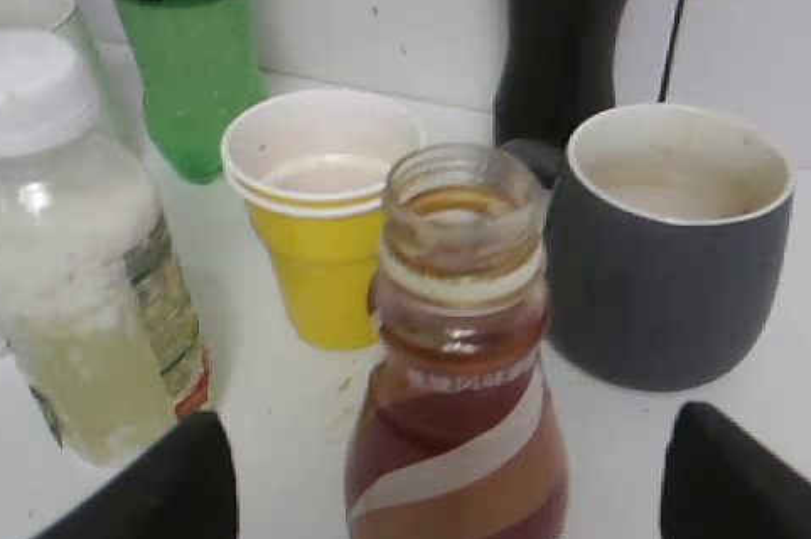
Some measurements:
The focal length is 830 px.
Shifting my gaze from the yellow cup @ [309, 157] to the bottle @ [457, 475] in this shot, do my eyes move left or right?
Right.
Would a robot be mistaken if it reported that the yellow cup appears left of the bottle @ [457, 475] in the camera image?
No.
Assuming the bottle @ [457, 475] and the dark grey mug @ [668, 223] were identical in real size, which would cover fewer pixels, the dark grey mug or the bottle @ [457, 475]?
The dark grey mug.
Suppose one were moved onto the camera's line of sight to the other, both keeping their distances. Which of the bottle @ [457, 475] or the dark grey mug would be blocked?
The dark grey mug.
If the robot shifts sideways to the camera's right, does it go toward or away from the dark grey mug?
Toward.
